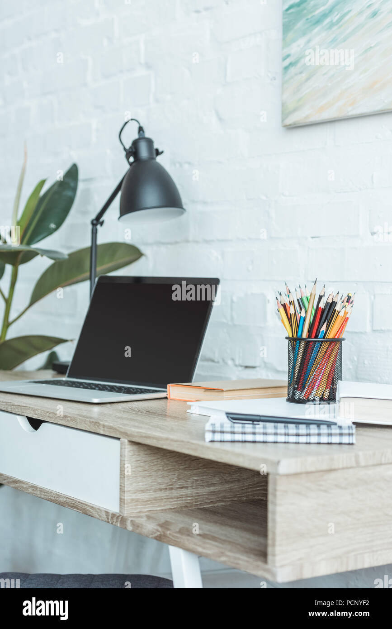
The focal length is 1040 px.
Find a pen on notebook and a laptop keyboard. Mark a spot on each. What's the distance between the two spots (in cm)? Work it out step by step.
Pen on notebook: pixel (272, 420), depth ≈ 144.4 cm
Laptop keyboard: pixel (97, 387), depth ≈ 193.1 cm
Gap across the image ≈ 28.9 cm
Depth gap = 193.1 − 144.4 = 48.7 cm
Distance = √(gap across the image² + depth gap²) = √(28.9² + 48.7²) = 56.6 cm
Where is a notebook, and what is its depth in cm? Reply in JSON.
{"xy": [266, 409], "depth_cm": 156.7}
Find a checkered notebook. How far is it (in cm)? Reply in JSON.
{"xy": [278, 433], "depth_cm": 140.9}
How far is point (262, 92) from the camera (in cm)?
209.6
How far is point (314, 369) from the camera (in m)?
1.650
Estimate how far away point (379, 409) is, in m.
1.551
